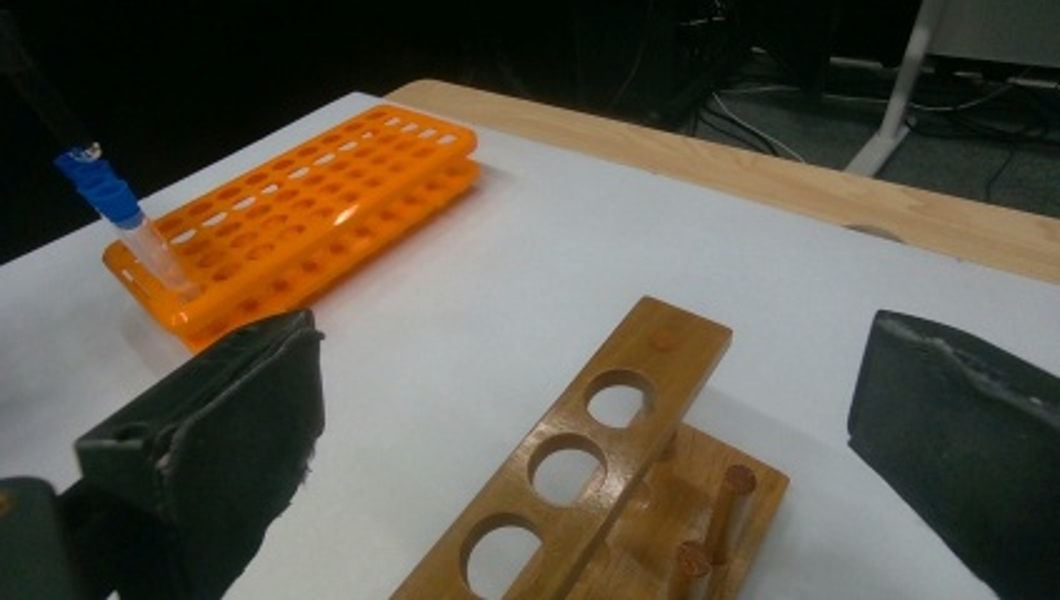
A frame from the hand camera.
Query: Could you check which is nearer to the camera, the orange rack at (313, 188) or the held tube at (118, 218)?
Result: held tube
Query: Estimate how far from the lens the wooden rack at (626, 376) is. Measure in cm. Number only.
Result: 18
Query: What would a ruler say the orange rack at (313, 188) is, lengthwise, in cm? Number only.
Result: 24
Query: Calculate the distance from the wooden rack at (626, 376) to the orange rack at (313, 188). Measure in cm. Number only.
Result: 29
